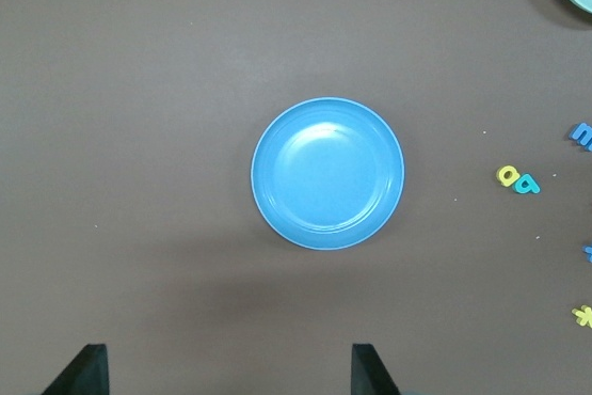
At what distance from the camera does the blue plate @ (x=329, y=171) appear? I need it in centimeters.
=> around 55.0 centimeters
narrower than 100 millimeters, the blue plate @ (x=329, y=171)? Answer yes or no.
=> no
